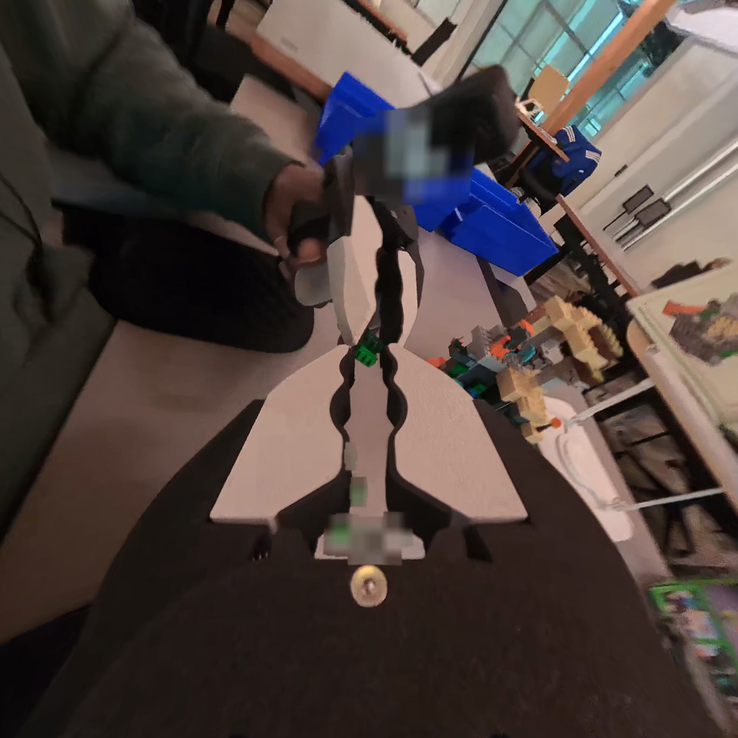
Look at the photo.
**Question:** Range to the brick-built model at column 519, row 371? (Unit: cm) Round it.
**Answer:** 34 cm

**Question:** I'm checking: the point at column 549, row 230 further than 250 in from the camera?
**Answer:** no

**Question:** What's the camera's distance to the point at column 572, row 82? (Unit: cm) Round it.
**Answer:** 464 cm

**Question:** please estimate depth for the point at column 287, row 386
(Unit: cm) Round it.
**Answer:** 10 cm

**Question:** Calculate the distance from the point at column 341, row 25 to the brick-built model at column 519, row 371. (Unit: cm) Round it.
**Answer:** 139 cm

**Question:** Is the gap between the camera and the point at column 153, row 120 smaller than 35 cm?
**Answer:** yes

